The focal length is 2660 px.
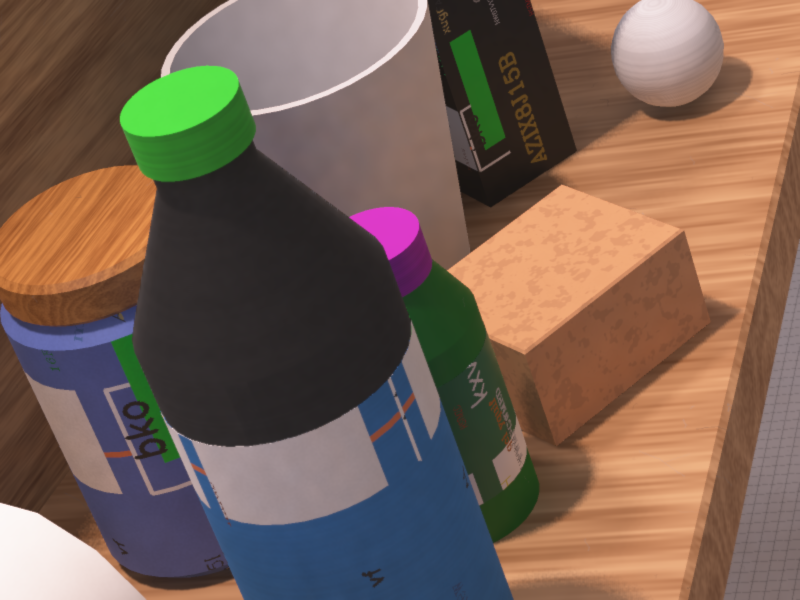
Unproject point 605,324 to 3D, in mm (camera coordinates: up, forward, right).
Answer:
(-7, 807, 62)

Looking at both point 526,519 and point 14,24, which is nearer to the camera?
point 526,519

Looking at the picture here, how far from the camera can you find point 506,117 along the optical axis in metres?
0.92

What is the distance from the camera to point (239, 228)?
634 mm

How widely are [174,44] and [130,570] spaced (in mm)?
201

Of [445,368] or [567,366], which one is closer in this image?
[445,368]

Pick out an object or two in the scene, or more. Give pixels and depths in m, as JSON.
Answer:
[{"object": "bottle", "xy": [292, 370], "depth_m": 0.638}]

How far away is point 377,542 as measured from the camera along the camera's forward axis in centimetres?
67.0

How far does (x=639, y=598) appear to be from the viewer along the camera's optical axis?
74.3cm

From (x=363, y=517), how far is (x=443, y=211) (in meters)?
0.23

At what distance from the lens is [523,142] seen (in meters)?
0.93

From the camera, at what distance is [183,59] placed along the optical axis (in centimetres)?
88.1

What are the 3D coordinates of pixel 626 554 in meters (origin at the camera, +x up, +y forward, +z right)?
(-0.073, 0.760, 0.065)

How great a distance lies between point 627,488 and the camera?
78.4 cm

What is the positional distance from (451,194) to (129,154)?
0.369 feet

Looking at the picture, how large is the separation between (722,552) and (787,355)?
1.62 m

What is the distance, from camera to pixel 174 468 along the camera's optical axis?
0.78m

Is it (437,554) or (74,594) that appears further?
(437,554)
